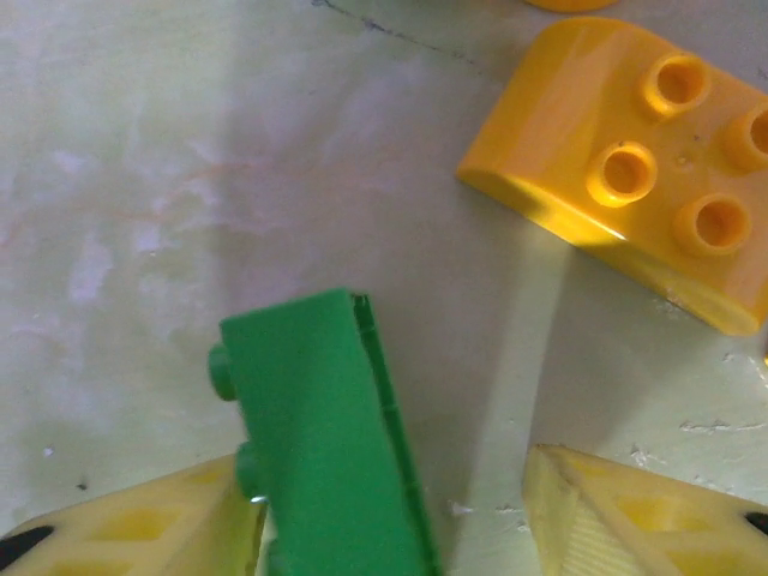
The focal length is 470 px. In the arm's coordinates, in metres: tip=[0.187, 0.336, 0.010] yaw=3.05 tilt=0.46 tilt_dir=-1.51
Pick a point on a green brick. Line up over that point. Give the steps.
Green brick: at (318, 420)
Going straight down, the gripper lands at: (396, 471)
Gap right in the image: about -0.009 m
Gap up in the image: about 0.017 m
Image right, in the arm's axes = (cos(yaw), sin(yaw)) = (cos(3.05), sin(3.05)) = (-0.996, 0.091)
Image up, in the arm's axes = (-sin(yaw), cos(yaw)) = (-0.091, -0.996)
Move = gap right * image right + gap up * image up = -0.009 * (-0.996, 0.091) + 0.017 * (-0.091, -0.996) = (0.007, -0.018) m
Target = tip + move = (0.187, 0.336) + (0.007, -0.018) = (0.194, 0.318) m
Distance to move = sqrt(0.007^2 + (-0.018)^2) = 0.019 m
Lined up already (within 0.02 m)? 0.019 < 0.02, so yes
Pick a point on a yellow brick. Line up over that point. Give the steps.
Yellow brick: at (630, 168)
Going straight down, the gripper lands at: (396, 471)
Gap right in the image: about 0.040 m
Gap up in the image: about 0.054 m
Image right, in the arm's axes = (cos(yaw), sin(yaw)) = (cos(3.05), sin(3.05)) = (-0.996, 0.091)
Image up, in the arm's axes = (-sin(yaw), cos(yaw)) = (-0.091, -0.996)
Move = gap right * image right + gap up * image up = 0.040 * (-0.996, 0.091) + 0.054 * (-0.091, -0.996) = (-0.045, -0.050) m
Target = tip + move = (0.187, 0.336) + (-0.045, -0.050) = (0.142, 0.286) m
Distance to move = sqrt((-0.045)^2 + (-0.050)^2) = 0.067 m
Lined up already (within 0.02 m)? 0.067 >= 0.02, so no
